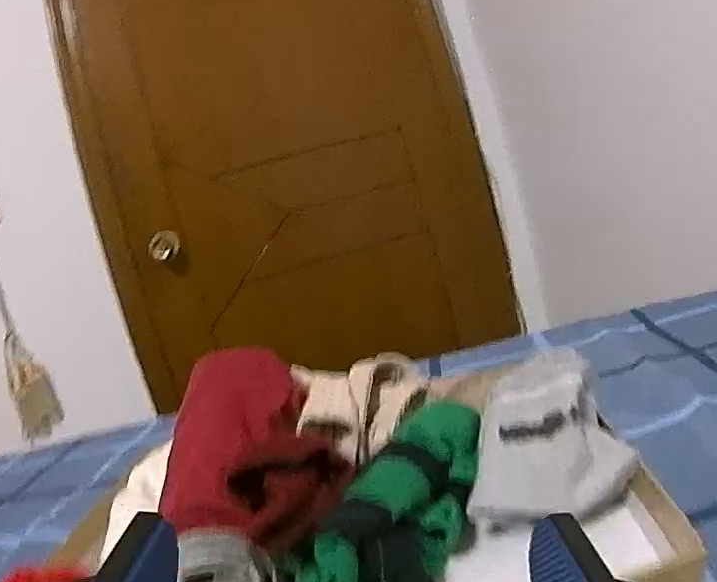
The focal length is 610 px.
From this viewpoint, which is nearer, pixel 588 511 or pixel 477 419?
pixel 588 511

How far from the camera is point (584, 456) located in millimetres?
238

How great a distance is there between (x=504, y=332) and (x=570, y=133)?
512 millimetres

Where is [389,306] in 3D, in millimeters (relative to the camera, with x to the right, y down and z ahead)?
(69, 34, 1350)

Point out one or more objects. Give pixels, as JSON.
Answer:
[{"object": "long dark red roll", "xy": [224, 442]}, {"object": "shallow wooden drawer", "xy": [671, 552]}]

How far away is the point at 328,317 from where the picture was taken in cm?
132.1

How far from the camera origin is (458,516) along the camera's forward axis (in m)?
0.251

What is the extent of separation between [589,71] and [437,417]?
90.4 cm

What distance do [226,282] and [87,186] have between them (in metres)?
0.369

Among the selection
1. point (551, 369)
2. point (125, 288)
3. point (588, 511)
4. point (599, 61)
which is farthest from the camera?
point (125, 288)

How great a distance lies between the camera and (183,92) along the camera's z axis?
122.4 cm

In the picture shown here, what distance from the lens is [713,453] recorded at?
0.875 feet

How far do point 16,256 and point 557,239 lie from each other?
116.3cm

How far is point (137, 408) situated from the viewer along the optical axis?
1.246 m

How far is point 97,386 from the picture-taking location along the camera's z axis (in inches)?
48.14

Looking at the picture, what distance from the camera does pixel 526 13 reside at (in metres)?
1.102

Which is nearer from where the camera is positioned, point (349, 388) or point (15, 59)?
point (349, 388)

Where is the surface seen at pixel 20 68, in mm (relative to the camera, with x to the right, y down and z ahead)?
(-737, -515, 1140)
